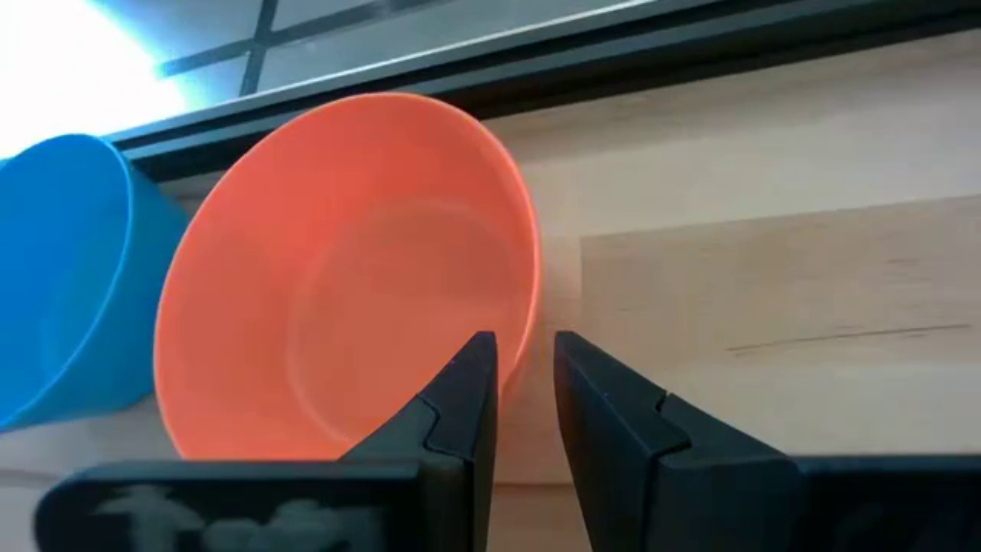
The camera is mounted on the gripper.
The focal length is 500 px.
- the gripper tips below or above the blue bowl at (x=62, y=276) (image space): Below
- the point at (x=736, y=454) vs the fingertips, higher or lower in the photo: Lower
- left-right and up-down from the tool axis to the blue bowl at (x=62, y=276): Left by 20.4 centimeters, then down by 2.4 centimeters
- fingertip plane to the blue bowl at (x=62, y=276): 11.3 centimeters
